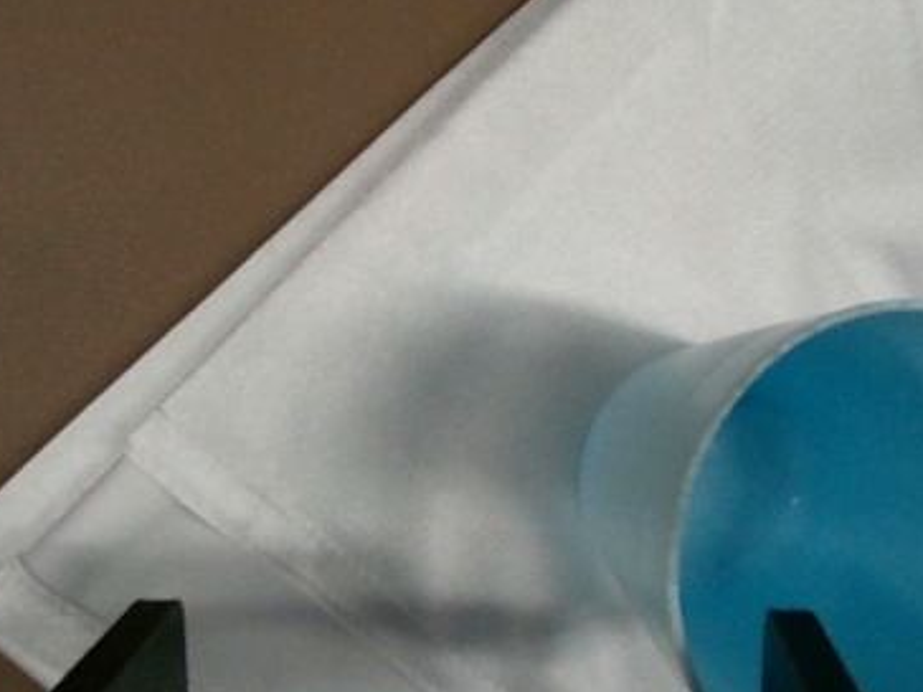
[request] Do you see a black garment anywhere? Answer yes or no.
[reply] no
[request] Find the cup and give the pixel.
[reply] column 911, row 525
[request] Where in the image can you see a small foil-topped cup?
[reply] I can't find the small foil-topped cup in this picture.
